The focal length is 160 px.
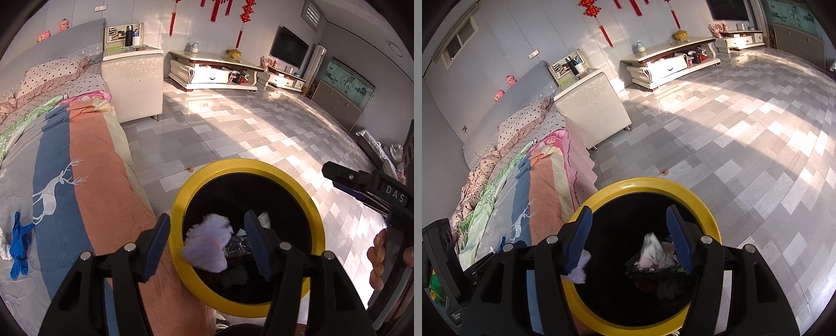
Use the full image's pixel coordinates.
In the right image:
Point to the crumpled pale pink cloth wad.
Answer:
[652,251]

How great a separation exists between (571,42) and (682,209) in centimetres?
238.5

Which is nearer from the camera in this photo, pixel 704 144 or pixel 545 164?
pixel 545 164

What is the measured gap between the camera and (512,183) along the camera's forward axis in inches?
24.76

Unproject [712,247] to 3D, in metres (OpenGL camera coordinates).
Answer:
(0.043, -0.042, -0.068)

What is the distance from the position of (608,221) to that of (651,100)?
1.591 m

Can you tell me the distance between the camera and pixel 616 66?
6.556 feet

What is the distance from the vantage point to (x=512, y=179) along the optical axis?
2.168 feet

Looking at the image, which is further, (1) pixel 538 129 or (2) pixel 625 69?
(2) pixel 625 69

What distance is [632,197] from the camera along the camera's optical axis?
11.53 inches

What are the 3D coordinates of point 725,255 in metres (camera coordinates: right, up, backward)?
(0.053, -0.049, -0.067)

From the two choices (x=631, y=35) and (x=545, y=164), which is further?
(x=631, y=35)

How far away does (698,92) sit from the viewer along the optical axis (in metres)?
1.411

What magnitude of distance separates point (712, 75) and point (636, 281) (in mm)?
2199

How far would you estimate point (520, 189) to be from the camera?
0.532 m

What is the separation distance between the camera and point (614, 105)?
4.007 feet

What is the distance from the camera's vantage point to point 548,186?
452 mm

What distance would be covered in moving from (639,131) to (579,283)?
1.247 meters
